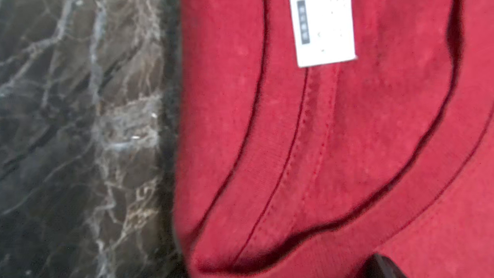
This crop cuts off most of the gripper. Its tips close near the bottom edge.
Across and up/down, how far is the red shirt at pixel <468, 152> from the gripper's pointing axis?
Right 64 millimetres, up 37 millimetres.
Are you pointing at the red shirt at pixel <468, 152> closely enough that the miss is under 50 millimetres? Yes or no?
No.
